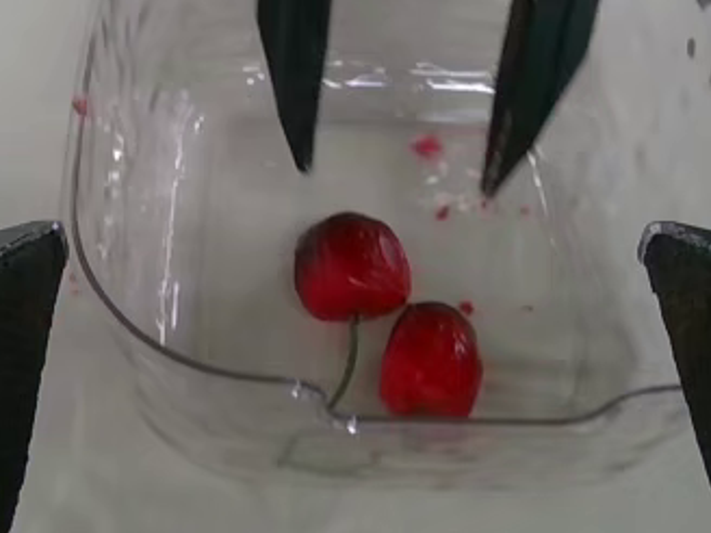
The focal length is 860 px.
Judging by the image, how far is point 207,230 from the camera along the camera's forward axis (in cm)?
25.2

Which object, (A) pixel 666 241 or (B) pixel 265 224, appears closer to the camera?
(A) pixel 666 241

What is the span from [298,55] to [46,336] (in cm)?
12.9

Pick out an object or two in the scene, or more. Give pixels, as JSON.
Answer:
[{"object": "clear bowl", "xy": [87, 209]}]

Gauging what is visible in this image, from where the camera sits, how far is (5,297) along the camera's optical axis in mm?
79

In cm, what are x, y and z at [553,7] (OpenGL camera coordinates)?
(4.1, 5.3, -17.5)

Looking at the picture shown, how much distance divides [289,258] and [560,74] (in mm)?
98

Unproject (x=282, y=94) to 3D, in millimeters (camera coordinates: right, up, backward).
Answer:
(-19, 44, -213)

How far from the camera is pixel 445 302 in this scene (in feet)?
0.818

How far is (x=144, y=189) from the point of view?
256mm

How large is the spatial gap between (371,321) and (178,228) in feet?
0.208

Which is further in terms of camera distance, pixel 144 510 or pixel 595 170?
pixel 595 170

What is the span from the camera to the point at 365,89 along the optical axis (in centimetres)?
28.4

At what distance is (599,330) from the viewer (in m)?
0.250

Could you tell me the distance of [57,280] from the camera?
0.305 feet

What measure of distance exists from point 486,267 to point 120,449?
4.55 inches

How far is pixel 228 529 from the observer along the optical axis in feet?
0.686

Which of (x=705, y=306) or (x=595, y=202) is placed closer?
(x=705, y=306)
